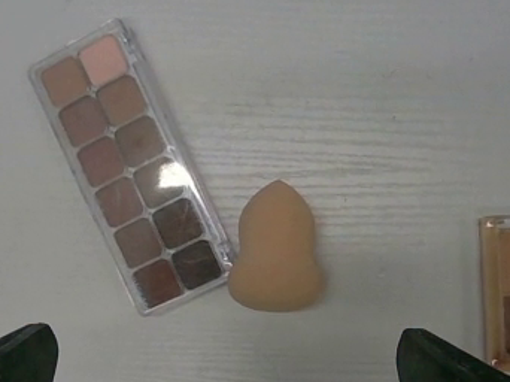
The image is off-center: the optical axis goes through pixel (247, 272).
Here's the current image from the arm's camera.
Prompt: vector from the fingertips to the peach sponge, camera axes (x forward, y left, z up), in millimetres?
Response: [87, -18, 25]

Prompt: Estimate the offset from the camera to the long eyeshadow palette in millimetres, expressed along x forward, y left, z up.
Response: [271, 55, 48]

